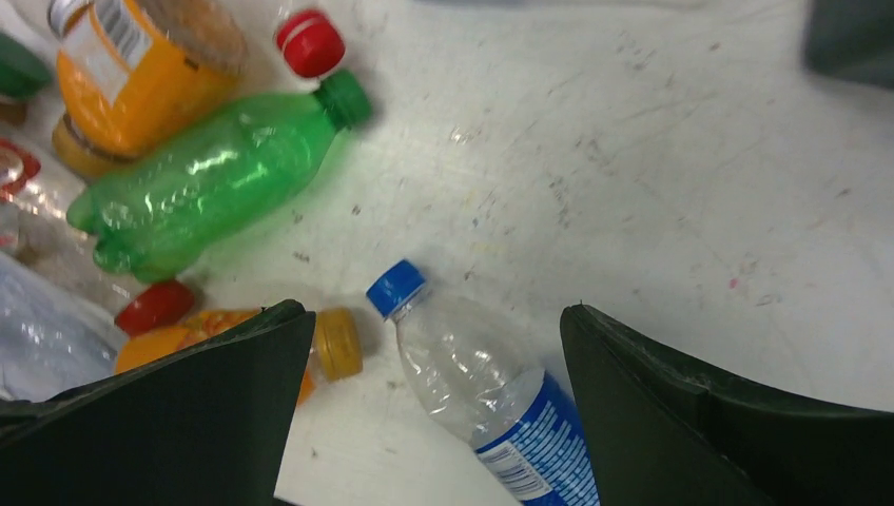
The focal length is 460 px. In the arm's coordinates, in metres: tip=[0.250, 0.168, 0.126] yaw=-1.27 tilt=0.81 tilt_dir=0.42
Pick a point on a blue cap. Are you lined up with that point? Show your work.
Blue cap: pixel (392, 290)
Where the gripper would land if lowered vertically: (461, 268)
Error right in the image: about -0.032 m
Error up in the image: about -0.007 m
Image right, in the arm's axes = (cos(yaw), sin(yaw)) = (cos(-1.27), sin(-1.27)) = (0.296, -0.955)
Image up, in the arm's axes = (-sin(yaw), cos(yaw)) = (0.955, 0.296)
Move = error right * image right + error up * image up = -0.032 * (0.296, -0.955) + (-0.007) * (0.955, 0.296) = (-0.016, 0.028) m
New position = tip + move = (0.250, 0.168) + (-0.016, 0.028) = (0.234, 0.196) m
Length of the move = sqrt((-0.016)^2 + 0.028^2) = 0.032 m
Lined up (within 0.02 m)? 0.032 >= 0.02, so no
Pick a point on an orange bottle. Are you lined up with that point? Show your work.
Orange bottle: pixel (336, 355)
Where the gripper would land if lowered vertically: (461, 268)
Error right in the image: about -0.062 m
Error up in the image: about -0.042 m
Image right, in the arm's axes = (cos(yaw), sin(yaw)) = (cos(-1.27), sin(-1.27)) = (0.296, -0.955)
Image up, in the arm's axes = (-sin(yaw), cos(yaw)) = (0.955, 0.296)
Move = error right * image right + error up * image up = -0.062 * (0.296, -0.955) + (-0.042) * (0.955, 0.296) = (-0.058, 0.047) m
New position = tip + move = (0.250, 0.168) + (-0.058, 0.047) = (0.192, 0.215) m
Length of the move = sqrt((-0.058)^2 + 0.047^2) = 0.075 m
Lined up (within 0.02 m)? 0.075 >= 0.02, so no
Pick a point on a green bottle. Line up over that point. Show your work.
Green bottle: pixel (162, 208)
Where the gripper would land if lowered vertically: (461, 268)
Error right in the image: about -0.142 m
Error up in the image: about 0.034 m
Image right, in the arm's axes = (cos(yaw), sin(yaw)) = (cos(-1.27), sin(-1.27)) = (0.296, -0.955)
Image up, in the arm's axes = (-sin(yaw), cos(yaw)) = (0.955, 0.296)
Move = error right * image right + error up * image up = -0.142 * (0.296, -0.955) + 0.034 * (0.955, 0.296) = (-0.010, 0.146) m
New position = tip + move = (0.250, 0.168) + (-0.010, 0.146) = (0.240, 0.314) m
Length of the move = sqrt((-0.010)^2 + 0.146^2) = 0.146 m
Lined up already (within 0.02 m)? 0.146 >= 0.02, so no
